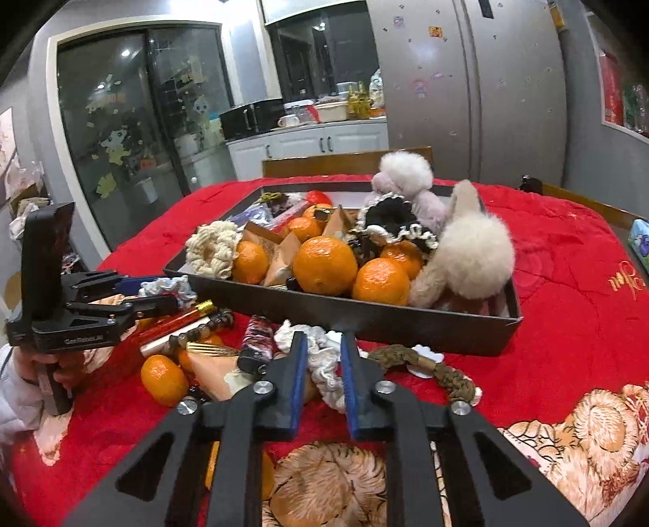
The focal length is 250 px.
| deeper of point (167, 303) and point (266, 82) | point (266, 82) |
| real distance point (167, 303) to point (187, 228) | 0.274 m |
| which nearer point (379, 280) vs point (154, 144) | point (379, 280) |
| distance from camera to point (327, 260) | 0.151 m |
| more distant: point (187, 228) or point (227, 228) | point (187, 228) |
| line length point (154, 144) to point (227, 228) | 1.790 m |
